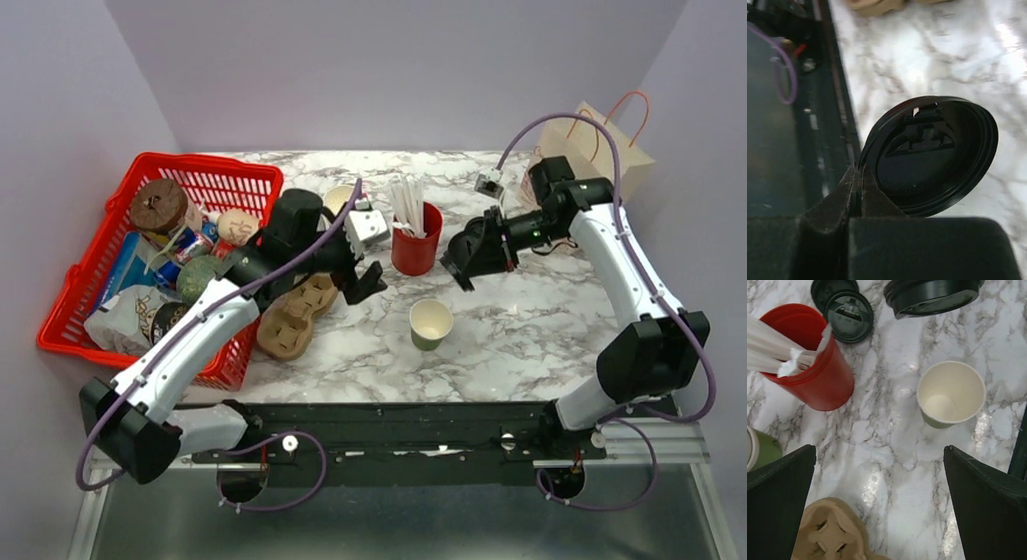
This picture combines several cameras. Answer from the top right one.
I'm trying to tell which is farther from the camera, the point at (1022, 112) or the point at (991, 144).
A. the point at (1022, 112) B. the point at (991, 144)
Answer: A
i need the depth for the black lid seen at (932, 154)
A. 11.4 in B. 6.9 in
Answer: B
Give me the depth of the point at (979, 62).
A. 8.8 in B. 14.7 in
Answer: B
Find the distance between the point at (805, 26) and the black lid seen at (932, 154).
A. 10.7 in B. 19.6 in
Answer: B
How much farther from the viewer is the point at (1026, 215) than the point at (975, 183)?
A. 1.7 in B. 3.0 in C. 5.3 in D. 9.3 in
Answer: C
